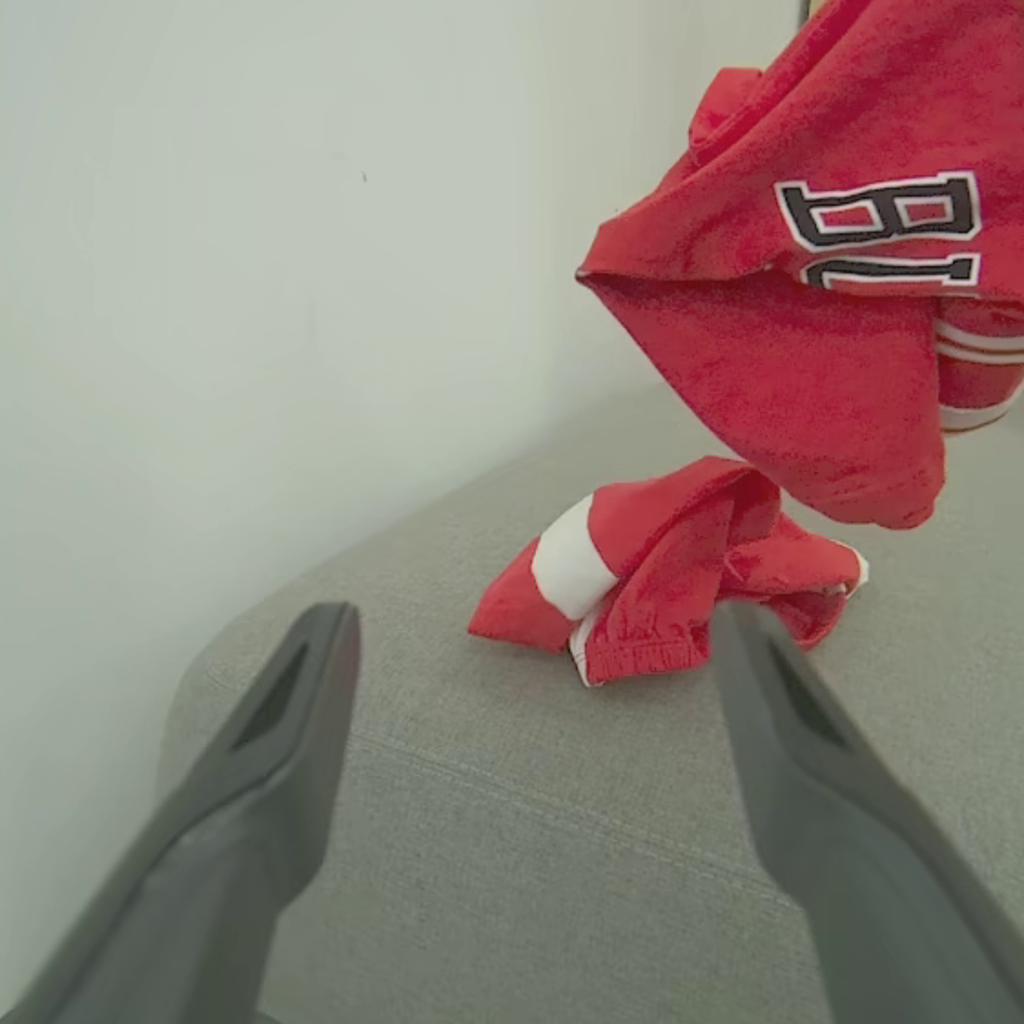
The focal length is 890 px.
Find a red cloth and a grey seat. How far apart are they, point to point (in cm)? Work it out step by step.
Red cloth: pixel (673, 543), depth ≈ 41.9 cm
Grey seat: pixel (543, 959), depth ≈ 40.9 cm
Offset across the image ≈ 20.0 cm
Depth offset = 41.9 - 40.9 = 1.0 cm
Distance = √(offset across the image² + depth offset²) = √(20.0² + 1.0²) = 20.0 cm
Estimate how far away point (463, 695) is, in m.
0.47
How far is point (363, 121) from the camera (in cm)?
72.2
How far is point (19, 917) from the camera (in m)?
0.61
